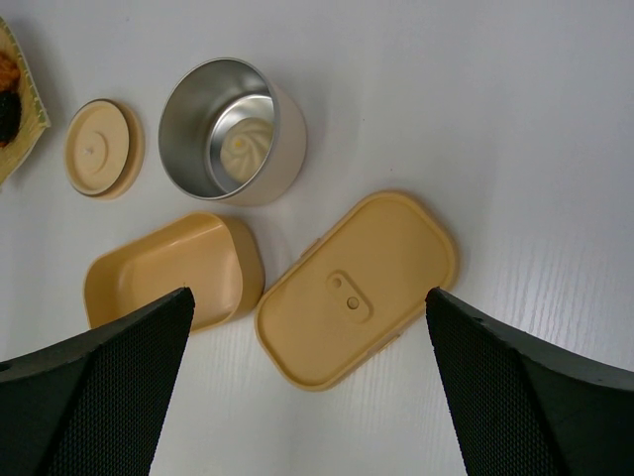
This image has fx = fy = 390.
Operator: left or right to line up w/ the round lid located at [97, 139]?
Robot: Left.
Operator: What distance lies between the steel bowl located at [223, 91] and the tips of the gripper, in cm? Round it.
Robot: 26 cm.
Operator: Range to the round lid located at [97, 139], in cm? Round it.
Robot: 43 cm.
